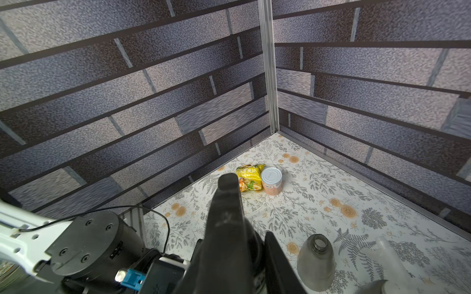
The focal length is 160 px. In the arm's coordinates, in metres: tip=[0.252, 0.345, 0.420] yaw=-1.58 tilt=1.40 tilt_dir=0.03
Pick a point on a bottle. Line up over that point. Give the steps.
Bottle: at (316, 262)
Where the gripper would land: below the picture
Offset right in the picture ≈ 0.101 m
Offset up in the picture ≈ 0.092 m
Picture right, in the arm's axes = (cos(yaw), sin(yaw)) = (cos(-1.58), sin(-1.58)) = (-0.009, -1.000)
Picture up, in the arm's axes = (-sin(yaw), cos(yaw)) = (1.000, -0.009)
Move = offset right × picture right + offset up × picture up = 0.101 × (-0.009, -1.000) + 0.092 × (1.000, -0.009) = (0.091, -0.102) m
New position = tip + move = (0.252, 0.345) + (0.091, -0.102) = (0.343, 0.243) m
Length of the move = √(0.091² + (-0.102)²) = 0.137 m
Lined up to begin with (within 0.02 m)? 0.137 ≥ 0.02, so no
